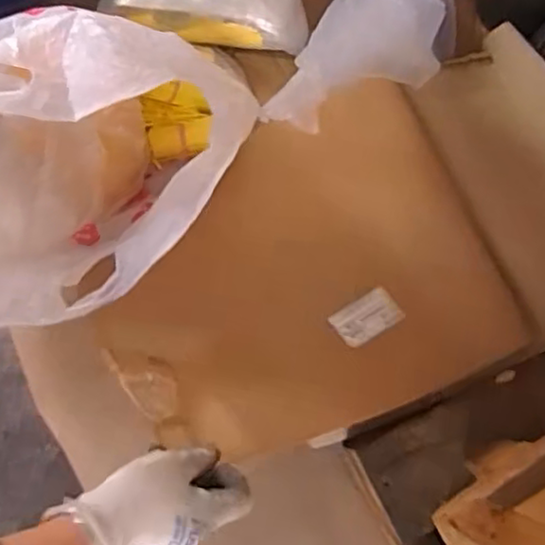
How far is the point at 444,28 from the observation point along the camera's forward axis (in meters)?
0.775

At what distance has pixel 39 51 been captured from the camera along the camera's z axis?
57.4 cm

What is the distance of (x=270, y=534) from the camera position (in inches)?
34.77

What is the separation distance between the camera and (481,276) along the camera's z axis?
0.768 metres

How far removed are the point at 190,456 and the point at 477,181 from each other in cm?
45.0

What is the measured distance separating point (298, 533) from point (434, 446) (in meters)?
0.244

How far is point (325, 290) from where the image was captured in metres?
0.800

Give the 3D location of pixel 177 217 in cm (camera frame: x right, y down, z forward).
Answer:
(-8.5, -5.0, 58.8)

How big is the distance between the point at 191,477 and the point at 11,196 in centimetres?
34.7

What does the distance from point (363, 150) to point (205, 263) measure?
0.233 meters

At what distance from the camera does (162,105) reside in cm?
75.3

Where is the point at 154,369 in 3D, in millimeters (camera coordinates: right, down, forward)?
(-113, 91, 637)

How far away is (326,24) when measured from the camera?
0.707m

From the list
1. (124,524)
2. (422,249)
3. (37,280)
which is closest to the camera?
(124,524)

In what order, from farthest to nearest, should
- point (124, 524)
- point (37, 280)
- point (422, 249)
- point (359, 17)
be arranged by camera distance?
point (422, 249) > point (359, 17) > point (37, 280) > point (124, 524)

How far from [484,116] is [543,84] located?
0.297ft

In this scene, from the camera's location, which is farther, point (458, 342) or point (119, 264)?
point (458, 342)

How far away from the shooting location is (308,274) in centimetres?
80.4

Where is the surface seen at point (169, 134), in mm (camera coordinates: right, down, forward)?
(-119, -160, 758)

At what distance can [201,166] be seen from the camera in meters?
0.589

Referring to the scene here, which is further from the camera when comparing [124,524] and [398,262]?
[398,262]

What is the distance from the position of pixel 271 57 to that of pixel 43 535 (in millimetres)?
586

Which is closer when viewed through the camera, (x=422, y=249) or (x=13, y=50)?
(x=13, y=50)
